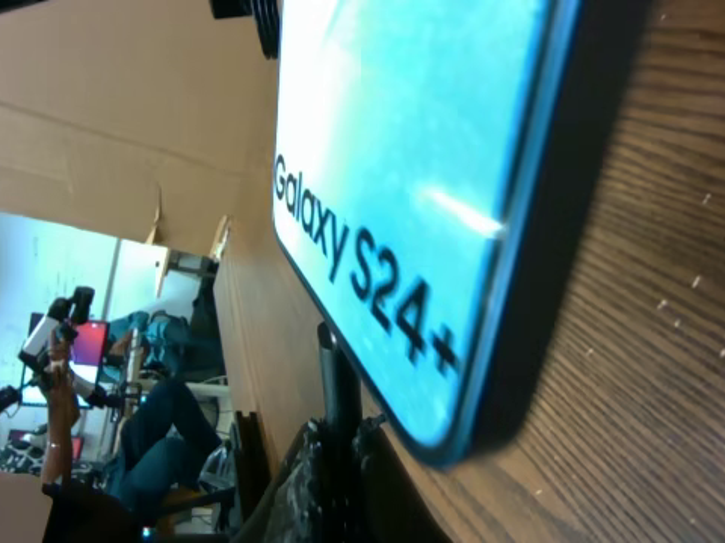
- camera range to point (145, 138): 732 mm
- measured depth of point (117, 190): 737 mm
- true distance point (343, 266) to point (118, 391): 2772 mm
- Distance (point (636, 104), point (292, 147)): 128 mm
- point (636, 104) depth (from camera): 159 mm
